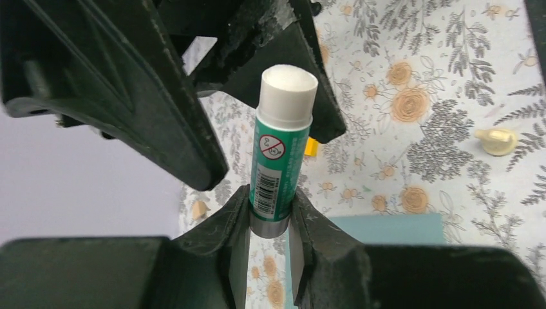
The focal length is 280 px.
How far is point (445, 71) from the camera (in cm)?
28.7
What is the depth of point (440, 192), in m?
0.275
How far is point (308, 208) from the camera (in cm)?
10.8
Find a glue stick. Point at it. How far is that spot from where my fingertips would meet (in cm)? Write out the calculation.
Where the fingertips would meet: at (270, 192), depth ≈ 14.9 cm
Glue stick: at (289, 83), depth ≈ 8.1 cm
Ahead = object depth - fingertip depth = 8.1 - 14.9 = -6.8 cm
Right of the fingertips ≈ 0.7 cm
Down from the fingertips ≈ -4.0 cm
Straight-line distance = √(ahead² + right² + down²) = √((-6.8)² + 0.7² + (-4.0)²) = 7.9 cm
